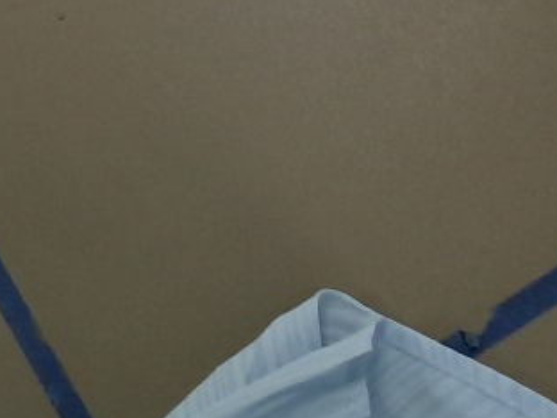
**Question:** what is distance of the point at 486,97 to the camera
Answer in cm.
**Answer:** 28.6 cm

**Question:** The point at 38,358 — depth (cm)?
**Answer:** 28.9 cm

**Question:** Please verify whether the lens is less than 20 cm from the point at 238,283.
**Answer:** No

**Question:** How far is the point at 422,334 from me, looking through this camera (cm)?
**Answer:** 26.9 cm

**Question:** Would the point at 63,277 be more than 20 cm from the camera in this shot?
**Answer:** Yes

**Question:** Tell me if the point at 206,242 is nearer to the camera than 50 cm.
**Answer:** Yes

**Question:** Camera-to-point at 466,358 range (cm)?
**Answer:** 26.4 cm

